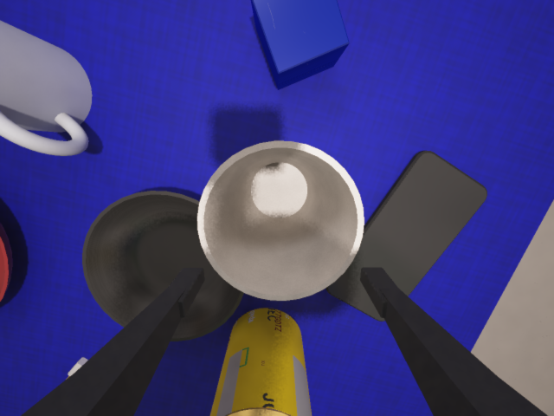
Of the bowl at 150,260 and the block at 299,36, the more remote from the camera is the bowl.
Of the can at 263,368 and the phone at 411,227, the more remote from the camera is the phone.
Of the spot at 112,53 and the mug at 41,94, the more remote from the camera is the spot at 112,53.
The estimated depth of the cup at 280,220 from the camera is 9 in.
A string stretched from the phone at 411,227 to the bowl at 150,260 would measure 10 in.
The estimated depth of the spot at 195,52 from the camera is 8 in.
The z-distance from the camera to the spot at 246,64 is 8 in.
